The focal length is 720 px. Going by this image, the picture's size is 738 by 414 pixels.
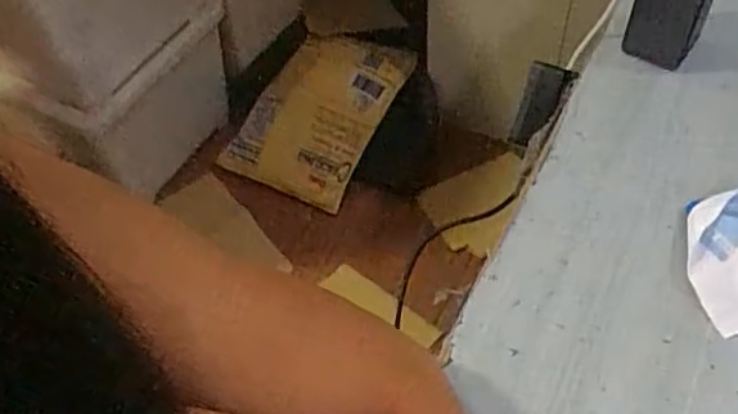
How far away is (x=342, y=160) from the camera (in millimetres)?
1442

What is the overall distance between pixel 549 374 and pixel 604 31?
1.035 feet

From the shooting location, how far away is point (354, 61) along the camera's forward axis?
157.5 centimetres

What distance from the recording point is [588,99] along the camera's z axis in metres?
0.582

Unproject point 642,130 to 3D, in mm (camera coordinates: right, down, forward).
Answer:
(209, -59, 554)

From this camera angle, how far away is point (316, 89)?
1.570 meters

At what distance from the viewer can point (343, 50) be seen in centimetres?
158.3

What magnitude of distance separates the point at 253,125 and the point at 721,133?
1.117 metres

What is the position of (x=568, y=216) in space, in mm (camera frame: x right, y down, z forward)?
(140, 7, 506)

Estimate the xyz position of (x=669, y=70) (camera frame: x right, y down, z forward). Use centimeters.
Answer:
(25.0, -11.4, 60.2)

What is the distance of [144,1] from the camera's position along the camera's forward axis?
4.581 feet

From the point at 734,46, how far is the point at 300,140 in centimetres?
100.7

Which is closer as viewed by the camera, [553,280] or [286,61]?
[553,280]

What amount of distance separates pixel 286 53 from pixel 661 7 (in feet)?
3.737

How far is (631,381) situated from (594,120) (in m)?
0.217

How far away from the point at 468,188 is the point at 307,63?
494 millimetres

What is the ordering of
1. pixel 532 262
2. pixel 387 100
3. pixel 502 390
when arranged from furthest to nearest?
pixel 387 100 → pixel 532 262 → pixel 502 390

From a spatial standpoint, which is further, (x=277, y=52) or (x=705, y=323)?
(x=277, y=52)

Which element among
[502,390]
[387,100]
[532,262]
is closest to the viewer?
[502,390]

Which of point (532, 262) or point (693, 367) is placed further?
point (532, 262)

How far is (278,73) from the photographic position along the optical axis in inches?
62.73

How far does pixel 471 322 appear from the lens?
46.5 cm

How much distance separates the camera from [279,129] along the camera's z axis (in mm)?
1531
